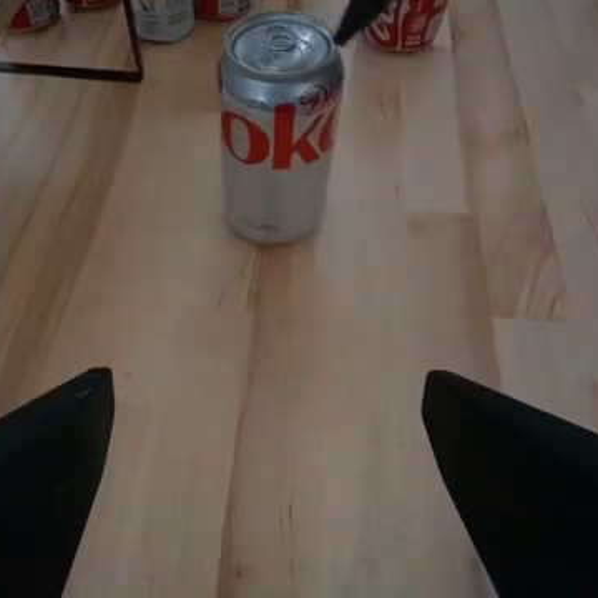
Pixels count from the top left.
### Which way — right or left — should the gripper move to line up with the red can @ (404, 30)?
right

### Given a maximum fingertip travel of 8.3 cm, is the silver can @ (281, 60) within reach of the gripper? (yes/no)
no

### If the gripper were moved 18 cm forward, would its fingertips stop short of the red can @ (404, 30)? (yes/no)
yes

